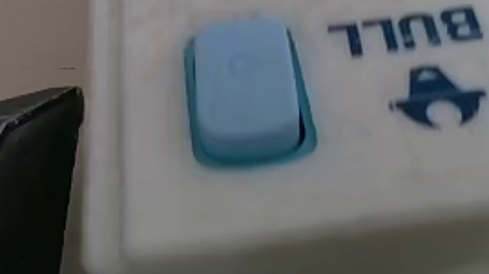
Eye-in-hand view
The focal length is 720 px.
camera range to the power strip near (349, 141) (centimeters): 7
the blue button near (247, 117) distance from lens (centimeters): 7
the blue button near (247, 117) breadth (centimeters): 1
